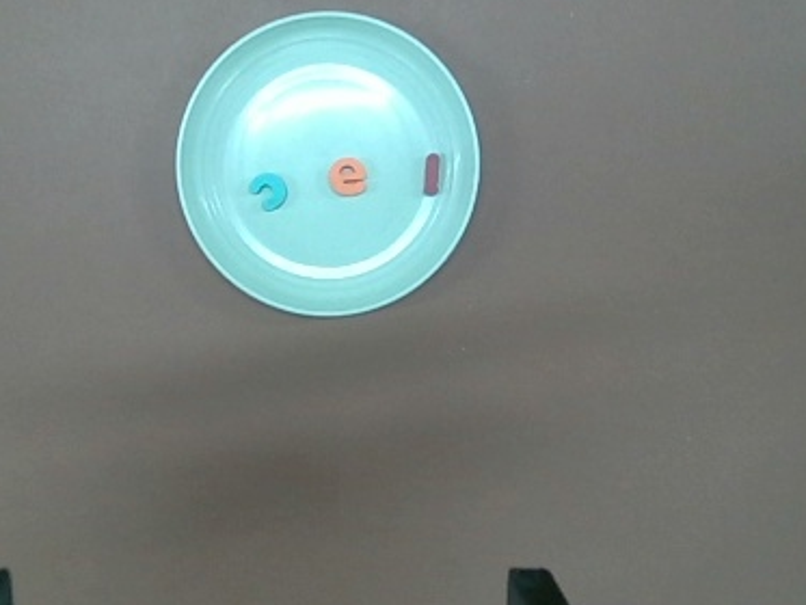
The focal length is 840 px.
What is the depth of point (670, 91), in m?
0.57
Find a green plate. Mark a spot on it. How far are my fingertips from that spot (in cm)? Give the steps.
Where the fingertips would meet: pixel (263, 587), depth ≈ 16.4 cm
Green plate: pixel (316, 197), depth ≈ 56.5 cm
Ahead = object depth - fingertip depth = 56.5 - 16.4 = 40.1 cm
Right of the fingertips ≈ 1.1 cm
Down from the fingertips ≈ -11.2 cm
Straight-line distance = sqrt(ahead^2 + right^2 + down^2) = sqrt(40.1^2 + 1.1^2 + (-11.2)^2) = 41.6 cm
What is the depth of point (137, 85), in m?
0.56
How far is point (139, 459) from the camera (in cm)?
59.0
